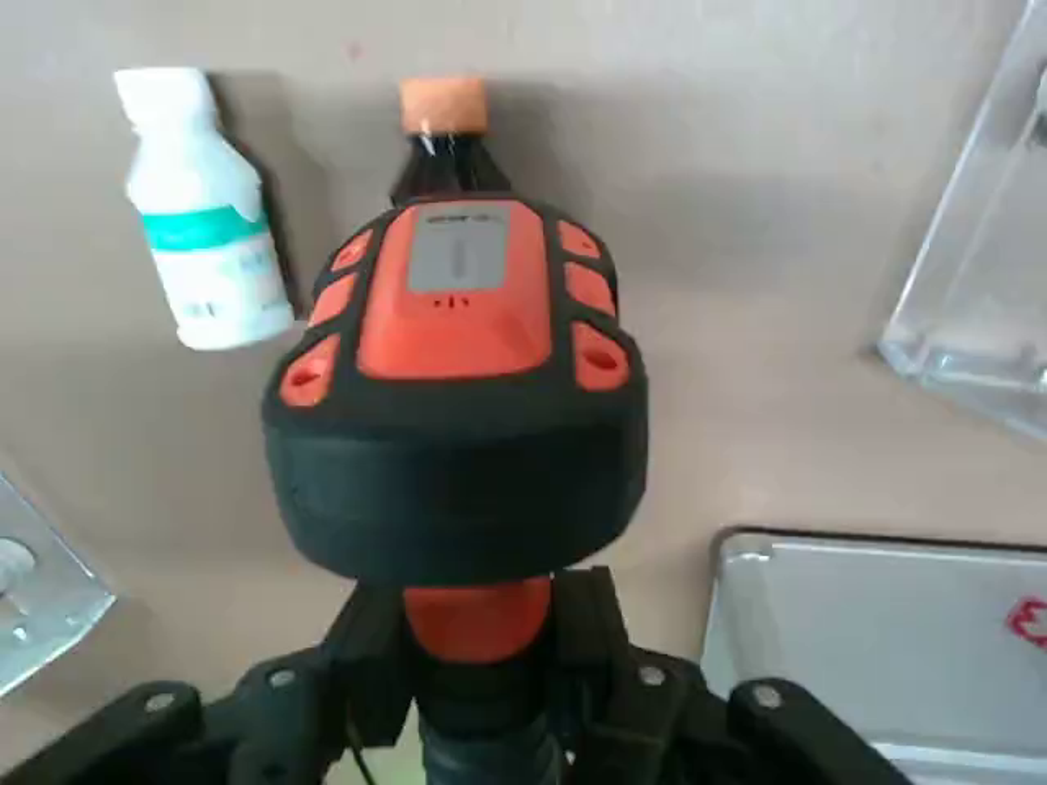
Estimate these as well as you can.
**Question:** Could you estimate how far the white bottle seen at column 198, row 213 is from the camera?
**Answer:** 22.5 centimetres.

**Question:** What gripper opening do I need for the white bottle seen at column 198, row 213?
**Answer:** 4.2 centimetres.

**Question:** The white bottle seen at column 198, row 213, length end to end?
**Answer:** 9.8 centimetres.

